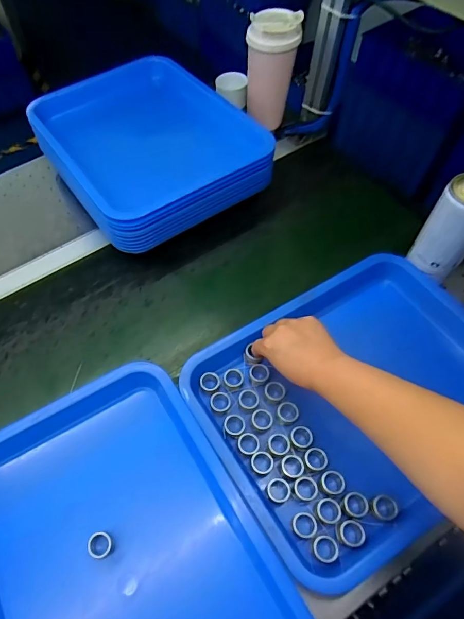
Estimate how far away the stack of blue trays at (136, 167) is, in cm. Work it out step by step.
Opposite edges: (94, 223), (269, 130)
True size ≈ 34.1 cm
Apparent size = √((269 − 94)² + (223 − 130)²) = 198 px
Focal length ≈ 410 px
Distance from the camera = focal length × true size / apparent size = 410 × 34.1 / 198 = 70.6 cm
